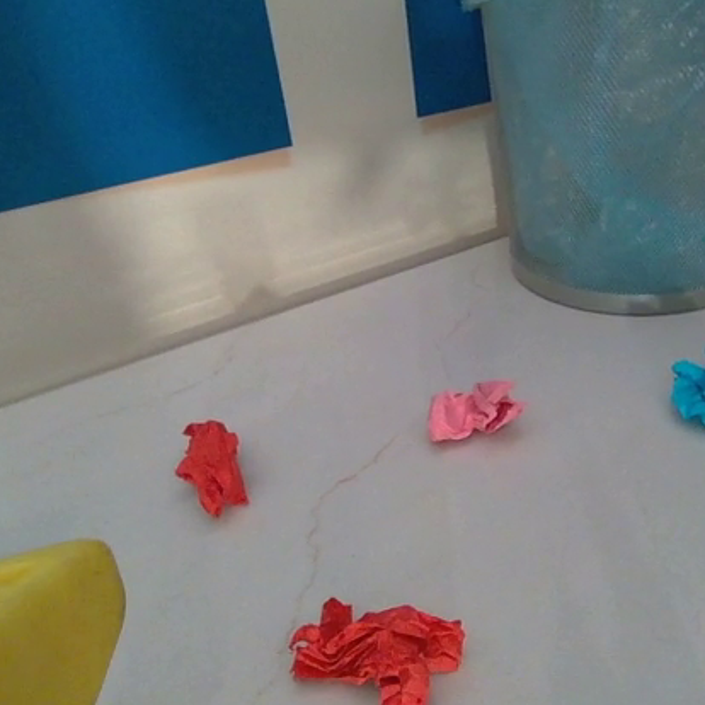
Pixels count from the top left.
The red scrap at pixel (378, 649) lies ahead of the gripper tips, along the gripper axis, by 112 millimeters.
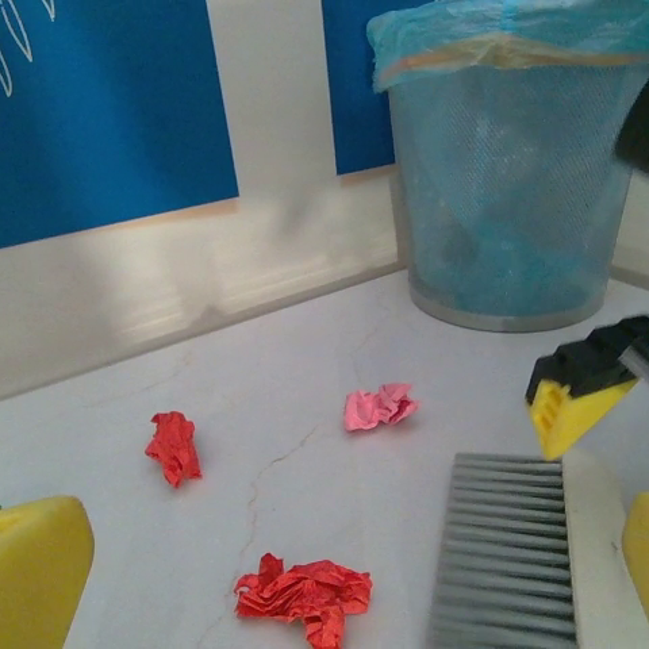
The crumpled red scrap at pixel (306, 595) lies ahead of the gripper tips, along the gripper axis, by 110 millimeters.
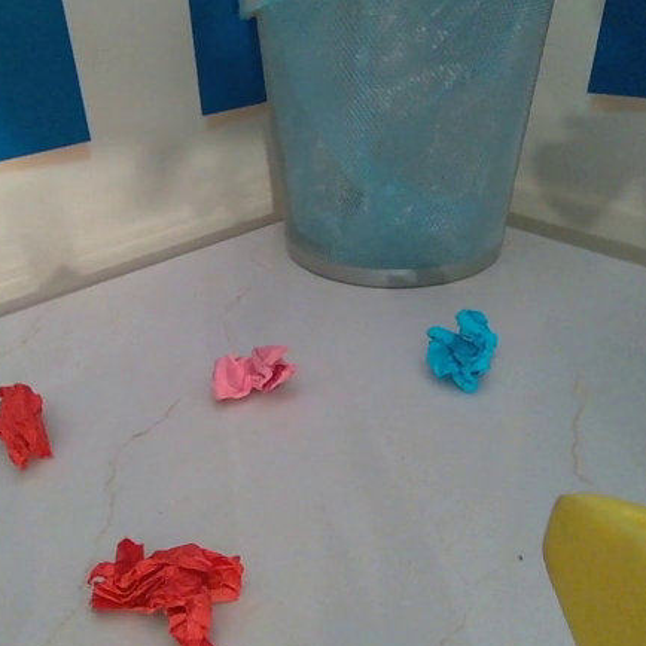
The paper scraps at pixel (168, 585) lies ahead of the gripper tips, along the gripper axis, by 109 millimeters.
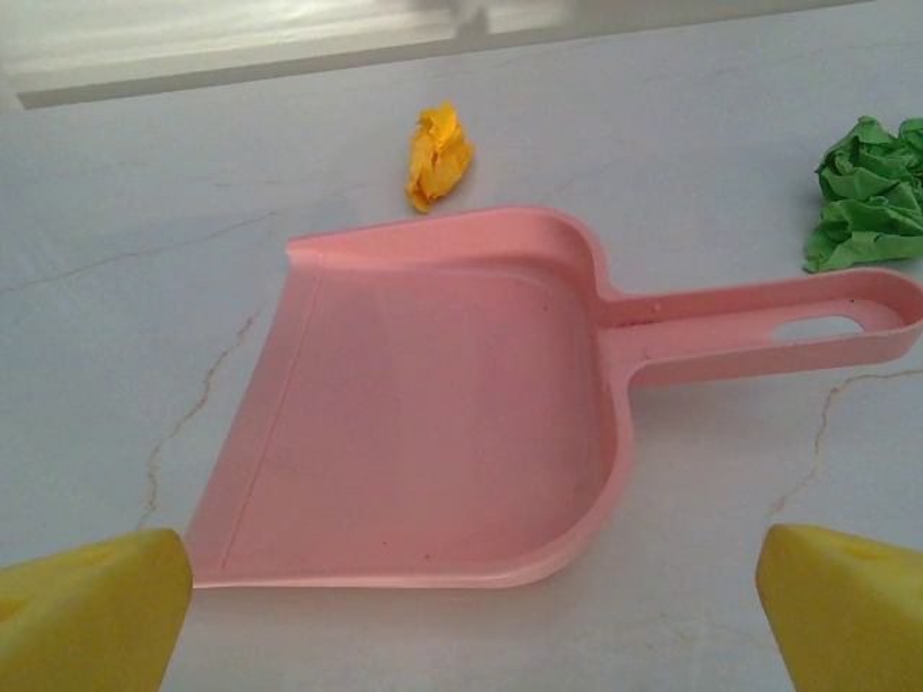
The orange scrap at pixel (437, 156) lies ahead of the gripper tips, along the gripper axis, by 206 millimeters.
